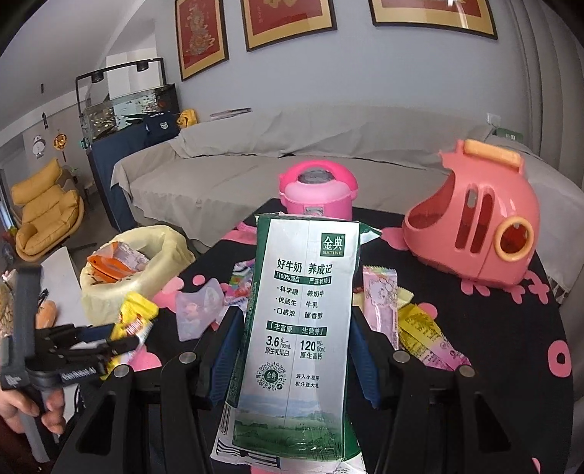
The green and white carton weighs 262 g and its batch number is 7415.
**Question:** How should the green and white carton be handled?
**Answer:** Grip it gently by its sides and keep it upright so that it isn't crushed or spilled.

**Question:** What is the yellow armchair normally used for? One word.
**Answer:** Sitting

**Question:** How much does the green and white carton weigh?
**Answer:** The green and white carton weighs 262 g.

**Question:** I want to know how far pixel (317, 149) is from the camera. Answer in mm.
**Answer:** 1181 millimetres.

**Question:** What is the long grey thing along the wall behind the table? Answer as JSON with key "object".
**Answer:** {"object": "sofa"}

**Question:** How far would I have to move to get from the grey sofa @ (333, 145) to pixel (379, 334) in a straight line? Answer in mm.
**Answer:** 1163 millimetres.

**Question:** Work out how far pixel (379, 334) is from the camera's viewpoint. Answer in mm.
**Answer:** 89 millimetres.

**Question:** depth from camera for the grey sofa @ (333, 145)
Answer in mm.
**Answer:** 1120 millimetres.

